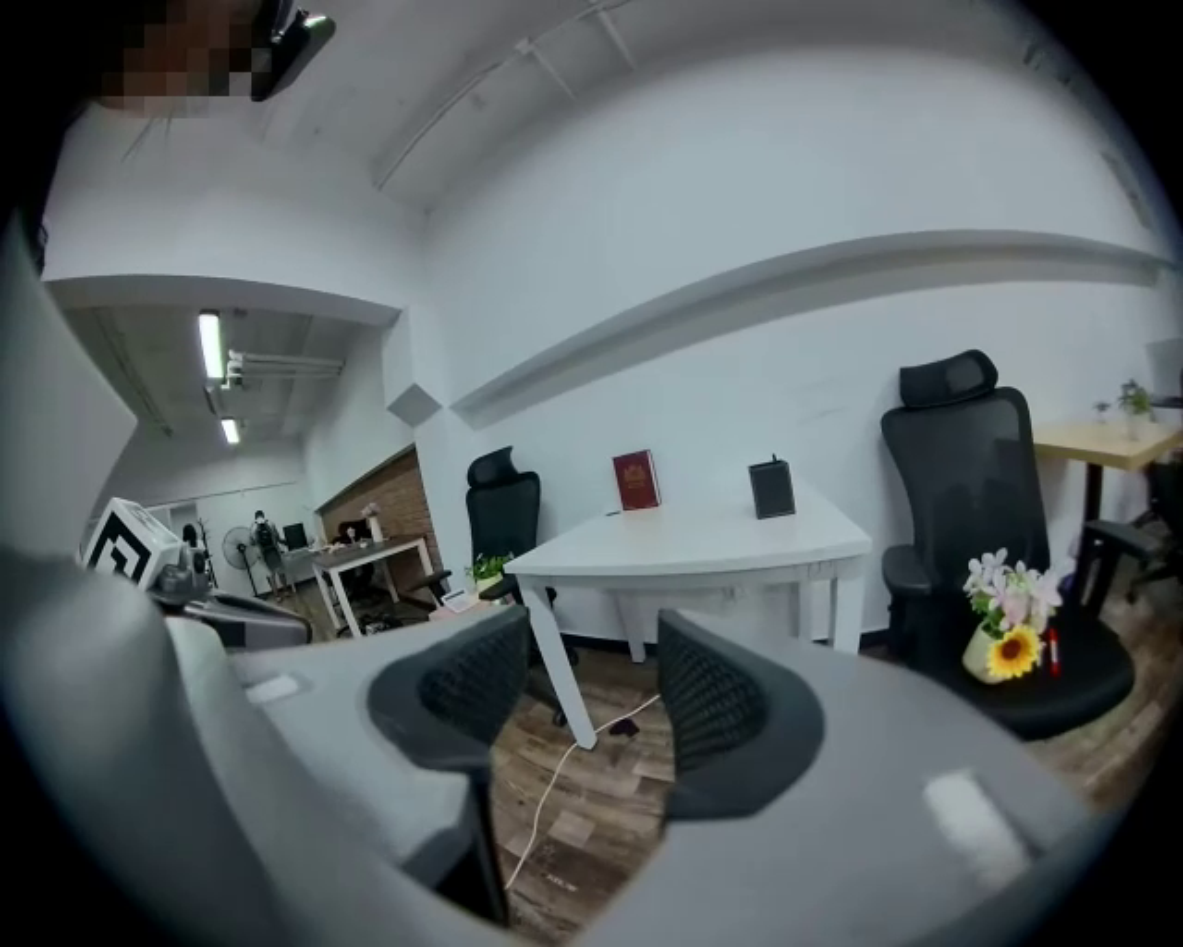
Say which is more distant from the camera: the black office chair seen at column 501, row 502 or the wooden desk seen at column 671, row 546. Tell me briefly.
Looks like the black office chair.

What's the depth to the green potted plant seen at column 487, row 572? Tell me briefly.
Approximately 1136 millimetres.

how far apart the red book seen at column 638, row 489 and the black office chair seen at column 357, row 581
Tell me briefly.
Roughly 3459 millimetres in a straight line.

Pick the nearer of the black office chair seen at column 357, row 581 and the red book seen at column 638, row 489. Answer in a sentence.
That's the red book.

